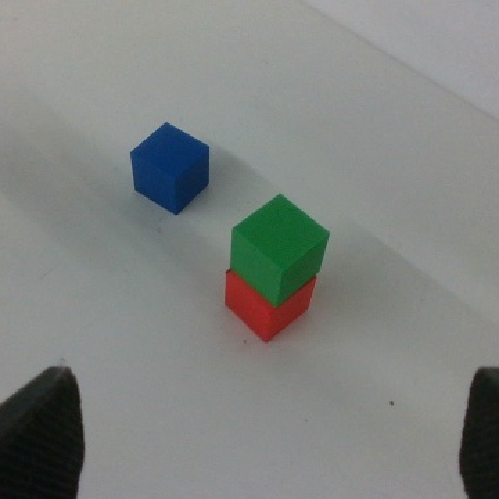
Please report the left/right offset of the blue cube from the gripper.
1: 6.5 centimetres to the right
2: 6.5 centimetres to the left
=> 2
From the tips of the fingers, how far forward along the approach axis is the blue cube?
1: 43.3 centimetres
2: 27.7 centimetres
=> 1
